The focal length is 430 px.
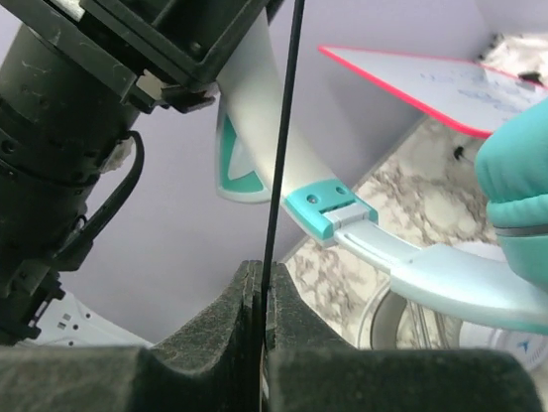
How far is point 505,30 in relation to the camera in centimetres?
81.7

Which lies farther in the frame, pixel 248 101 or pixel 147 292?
pixel 147 292

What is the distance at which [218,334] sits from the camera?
0.083m

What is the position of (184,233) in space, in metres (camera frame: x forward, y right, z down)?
(0.797, -0.164, 0.051)

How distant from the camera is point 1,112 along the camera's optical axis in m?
0.177

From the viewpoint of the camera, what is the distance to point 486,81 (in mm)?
595

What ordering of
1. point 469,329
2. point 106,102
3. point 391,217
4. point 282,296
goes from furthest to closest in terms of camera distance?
point 391,217, point 469,329, point 106,102, point 282,296

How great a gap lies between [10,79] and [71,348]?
0.577 ft

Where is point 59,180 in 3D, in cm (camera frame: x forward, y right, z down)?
(19.0, -9.4, -1.1)

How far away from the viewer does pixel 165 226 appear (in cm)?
78.0

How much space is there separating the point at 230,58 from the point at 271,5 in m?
0.031

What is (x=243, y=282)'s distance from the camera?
12.0 cm

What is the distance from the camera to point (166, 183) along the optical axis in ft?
2.460

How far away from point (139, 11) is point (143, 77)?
0.023 meters

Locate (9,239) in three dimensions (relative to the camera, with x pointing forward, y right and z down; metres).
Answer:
(0.196, -0.120, 0.015)

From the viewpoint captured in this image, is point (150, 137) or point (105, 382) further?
point (150, 137)

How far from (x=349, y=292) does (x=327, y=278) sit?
63mm

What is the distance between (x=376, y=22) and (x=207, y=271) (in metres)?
0.557

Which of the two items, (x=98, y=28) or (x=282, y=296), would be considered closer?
(x=282, y=296)

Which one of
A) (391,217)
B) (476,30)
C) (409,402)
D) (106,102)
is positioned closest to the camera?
(409,402)

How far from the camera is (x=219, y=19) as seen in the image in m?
0.157

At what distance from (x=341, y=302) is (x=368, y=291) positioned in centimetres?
4.8

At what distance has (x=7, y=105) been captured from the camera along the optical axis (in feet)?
0.575
